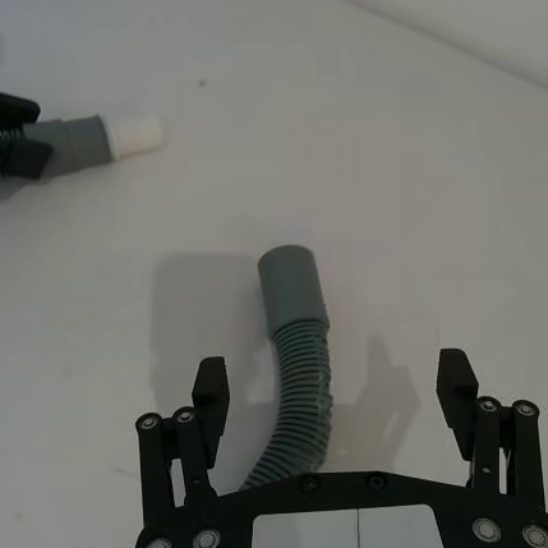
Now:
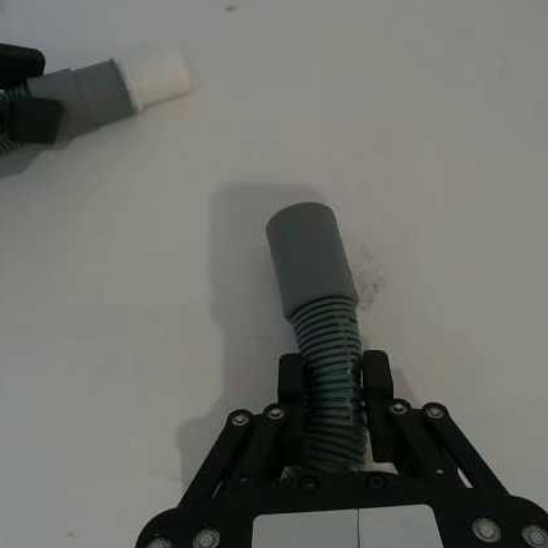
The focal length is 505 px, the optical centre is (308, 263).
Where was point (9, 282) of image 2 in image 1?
out of view
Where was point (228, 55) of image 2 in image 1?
[197, 121]
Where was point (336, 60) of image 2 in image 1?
[288, 134]
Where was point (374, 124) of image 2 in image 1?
[316, 188]
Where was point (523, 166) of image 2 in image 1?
[435, 233]
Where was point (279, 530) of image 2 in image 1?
on the gripper
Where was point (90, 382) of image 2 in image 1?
[47, 388]
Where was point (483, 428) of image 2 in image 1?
[389, 447]
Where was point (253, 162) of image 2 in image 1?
[211, 211]
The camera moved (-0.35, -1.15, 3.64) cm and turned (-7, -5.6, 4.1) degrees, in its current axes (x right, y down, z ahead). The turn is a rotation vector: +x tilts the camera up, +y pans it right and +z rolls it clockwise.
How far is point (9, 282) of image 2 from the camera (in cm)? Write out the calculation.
Match in image 1: out of view, so can't triangulate
Estimated depth ≈ 19.5 cm
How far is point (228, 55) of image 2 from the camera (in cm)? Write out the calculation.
Match in image 1: (197, 121)
Lens distortion: small
With the camera's turn undone = (197, 121) rotated by (7, 5.6, -4.1) degrees = (232, 62)
Disparity in y = 62 − 55 = 7 px, too small to triangulate
Estimated depth ≈ 23.1 cm
